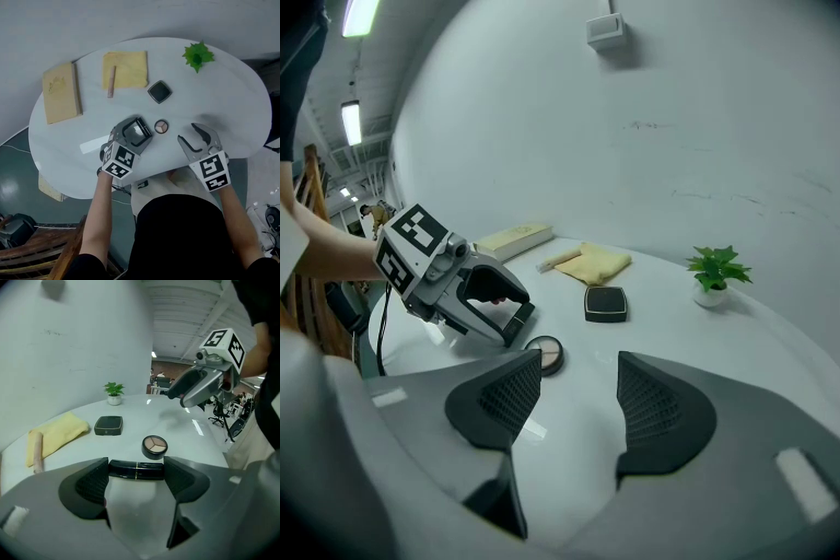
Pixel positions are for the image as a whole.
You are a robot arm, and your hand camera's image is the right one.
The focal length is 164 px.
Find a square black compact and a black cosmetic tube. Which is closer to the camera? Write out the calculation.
Square black compact: pixel (605, 304), depth ≈ 25.4 cm
Black cosmetic tube: pixel (518, 321), depth ≈ 21.8 cm
Comparison: 21.8 < 25.4
Closer to the camera: black cosmetic tube
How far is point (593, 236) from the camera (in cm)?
50.5
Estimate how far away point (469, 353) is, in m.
0.20
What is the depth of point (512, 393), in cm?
6.4
